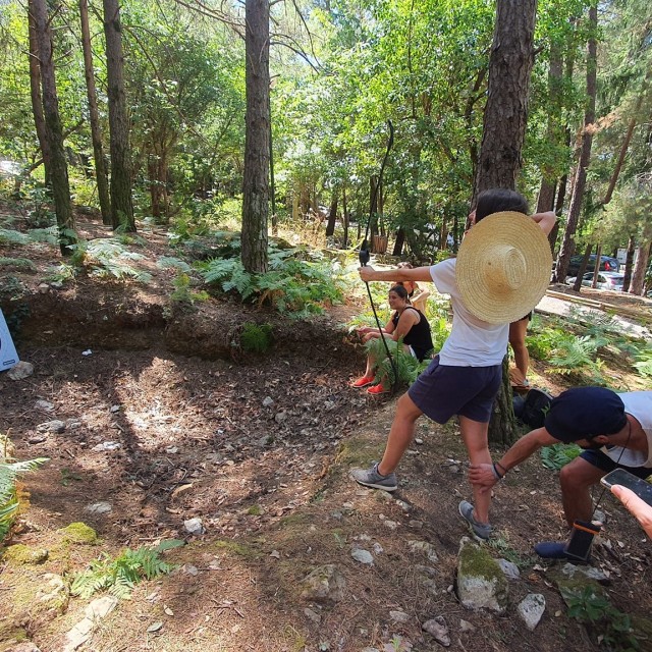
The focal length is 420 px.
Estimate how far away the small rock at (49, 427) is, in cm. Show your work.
Edge pixels: (37, 426), (66, 426)
Physical size ≈ 30.1 cm
Size in the image = 66 − 37 = 29 px
Distance = focal length × physical size / size in the image = 420 × 30.1 / 29 = 435.9 cm
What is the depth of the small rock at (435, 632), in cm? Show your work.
Edge pixels: (436, 617), (446, 647)
Physical size ≈ 15.7 cm
Size in the image = √((446 − 436)² + (647 − 617)²) = 32 px
Distance = focal length × physical size / size in the image = 420 × 15.7 / 32 = 206.1 cm
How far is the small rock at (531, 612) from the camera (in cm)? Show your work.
Edge pixels: (530, 593), (531, 631)
Physical size ≈ 19.8 cm
Size in the image = √((531 − 530)² + (631 − 593)²) = 38 px
Distance = focal length × physical size / size in the image = 420 × 19.8 / 38 = 218.8 cm
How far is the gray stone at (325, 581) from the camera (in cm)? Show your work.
Edge pixels: (302, 584), (345, 584)
Physical size ≈ 21.7 cm
Size in the image = 345 − 302 = 43 px
Distance = focal length × physical size / size in the image = 420 × 21.7 / 43 = 212.0 cm
